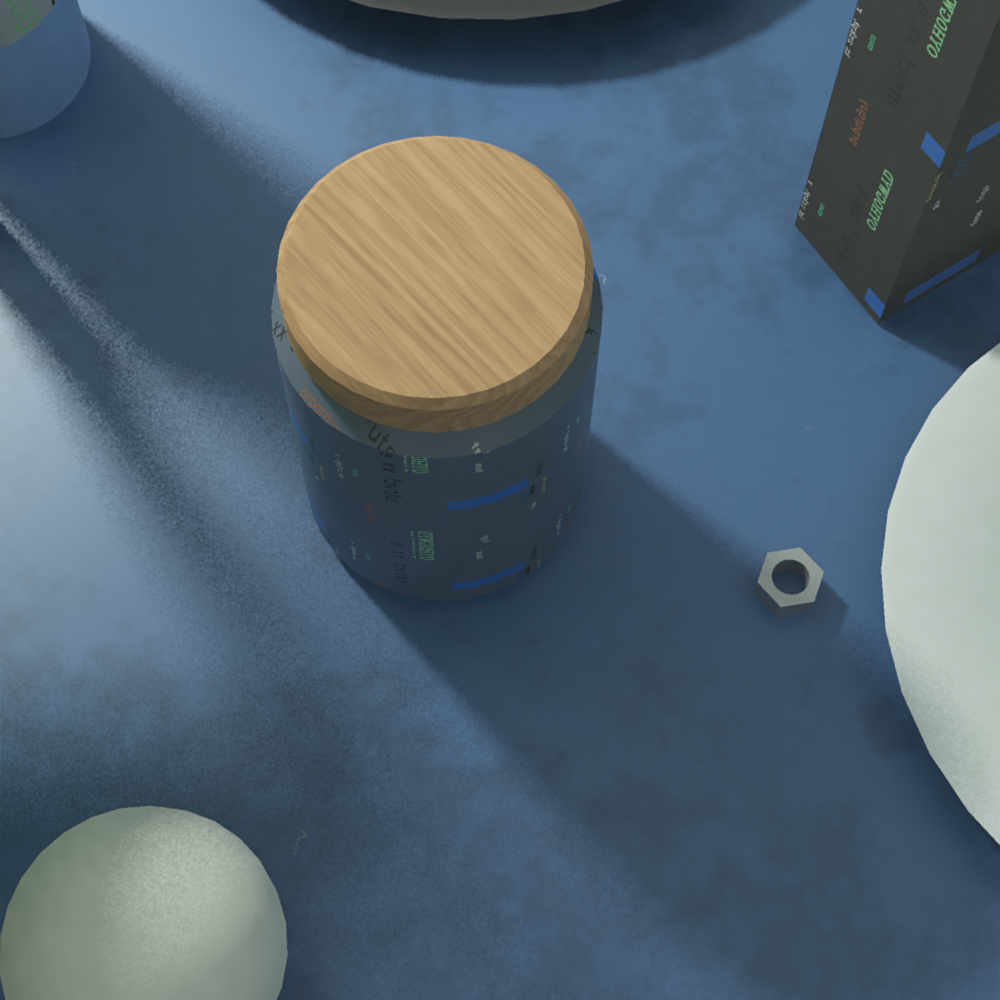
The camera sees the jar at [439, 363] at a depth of 40.8 centimeters.
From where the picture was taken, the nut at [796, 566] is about 51.1 centimeters away.
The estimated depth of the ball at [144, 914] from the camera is 41.0 centimeters.
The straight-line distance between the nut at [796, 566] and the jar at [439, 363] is 14.8 centimeters.
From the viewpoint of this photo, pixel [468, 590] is 49.9 centimeters away.
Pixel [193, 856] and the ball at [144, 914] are 1.8 centimeters apart.
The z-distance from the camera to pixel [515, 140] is 57.2 centimeters.
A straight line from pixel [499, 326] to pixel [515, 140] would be 17.6 centimeters long.
